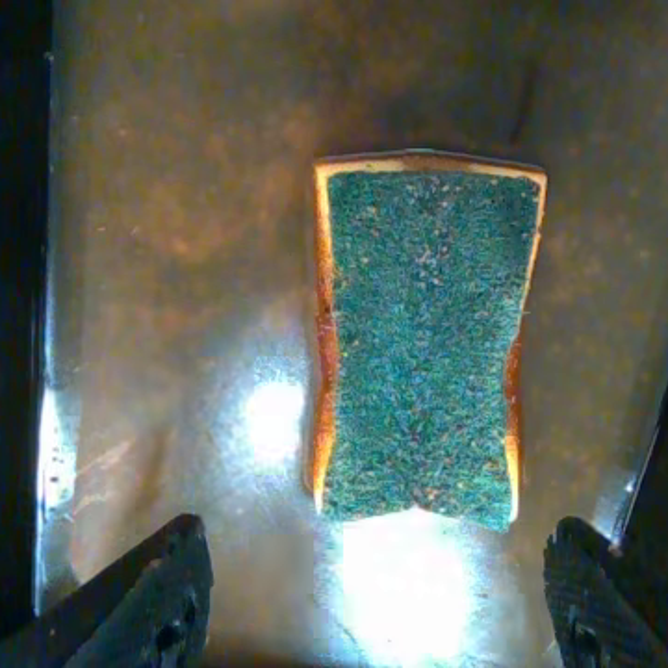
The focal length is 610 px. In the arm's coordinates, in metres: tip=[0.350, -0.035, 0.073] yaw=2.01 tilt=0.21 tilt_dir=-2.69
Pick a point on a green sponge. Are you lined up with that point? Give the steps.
Green sponge: at (429, 344)
Where the gripper would land: (374, 416)
Gap right in the image ≈ 0.012 m
Gap up in the image ≈ 0.019 m
Image right, in the arm's axes = (cos(yaw), sin(yaw)) = (cos(2.01), sin(2.01)) = (-0.425, 0.905)
Image up, in the arm's axes = (-sin(yaw), cos(yaw)) = (-0.905, -0.425)
Move = gap right × image right + gap up × image up = 0.012 × (-0.425, 0.905) + 0.019 × (-0.905, -0.425) = (-0.022, 0.003) m
Target = tip + move = (0.350, -0.035) + (-0.022, 0.003) = (0.328, -0.032) m
Length of the move = √((-0.022)² + 0.003²) = 0.022 m
Lined up (within 0.02 m)? 0.022 ≥ 0.02, so no
